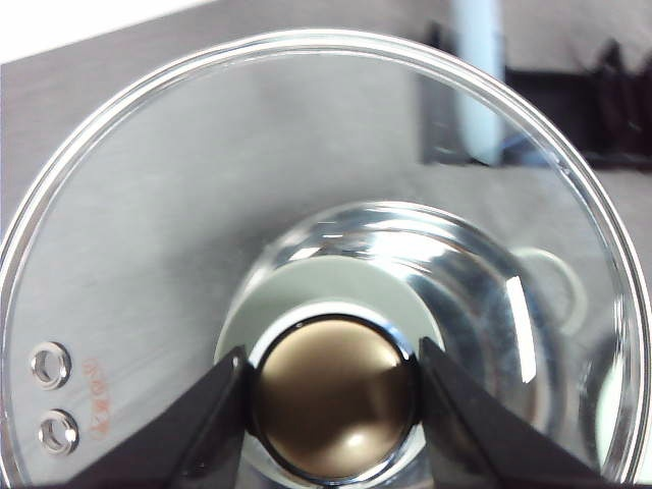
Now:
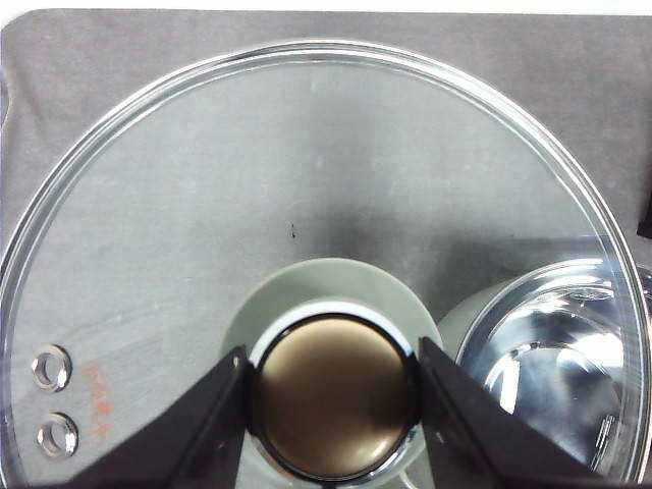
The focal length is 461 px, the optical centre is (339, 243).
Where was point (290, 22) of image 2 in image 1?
[29, 68]
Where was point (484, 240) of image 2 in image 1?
[283, 221]
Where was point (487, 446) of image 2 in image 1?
on the gripper
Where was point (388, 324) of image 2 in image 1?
moved
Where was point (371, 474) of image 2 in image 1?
moved
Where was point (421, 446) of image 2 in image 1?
moved
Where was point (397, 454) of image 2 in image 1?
moved
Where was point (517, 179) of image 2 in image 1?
[298, 152]
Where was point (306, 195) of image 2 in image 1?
[91, 238]
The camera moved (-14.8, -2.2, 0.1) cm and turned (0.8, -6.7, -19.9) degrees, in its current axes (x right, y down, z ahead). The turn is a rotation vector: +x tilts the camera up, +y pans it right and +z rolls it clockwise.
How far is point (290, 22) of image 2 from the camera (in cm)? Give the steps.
In image 1: (29, 68)
Lens distortion: small
Corrected for the turn = (29, 68) rotated by (-0.8, 6.7, 19.9) degrees = (172, 5)
Disparity in x = 172 - 290 = -118 px
Pixels from centre = 172 - 339 = -167 px
Depth = (focal length × move right - pixels from centre × move ahead) / disparity = (461 × (-14.8) - (-167) × 0.1) / (-118) = (-6822.8 - (-16.7)) / (-118) = -6806.1 / (-118) = 57.7 cm
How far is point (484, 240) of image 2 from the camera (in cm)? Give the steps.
In image 1: (283, 221)
Lens distortion: small
Corrected for the turn = (283, 221) rotated by (-0.8, 6.7, 19.9) degrees = (346, 219)
Disparity in x = 346 - 484 = -138 px
Pixels from centre = 346 - 339 = 7 px
Depth = (focal length × move right - pixels from centre × move ahead) / disparity = (461 × (-14.8) - 7 × 0.1) / (-138) = (-6822.8 - 0.7) / (-138) = -6823.5 / (-138) = 49.4 cm
